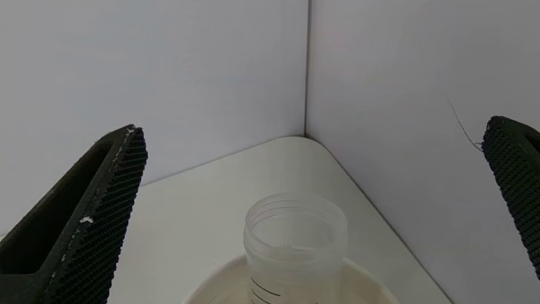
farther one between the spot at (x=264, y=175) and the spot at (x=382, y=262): the spot at (x=264, y=175)
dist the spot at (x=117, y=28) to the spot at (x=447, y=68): 15.5cm
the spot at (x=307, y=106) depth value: 32.0cm
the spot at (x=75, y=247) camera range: 8.4cm
